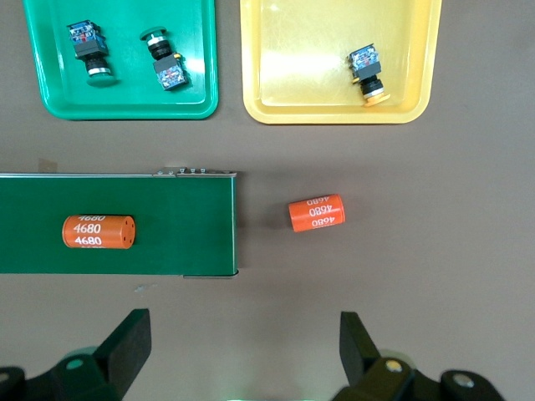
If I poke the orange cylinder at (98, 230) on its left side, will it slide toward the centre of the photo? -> yes
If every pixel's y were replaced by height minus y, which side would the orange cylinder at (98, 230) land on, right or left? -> left
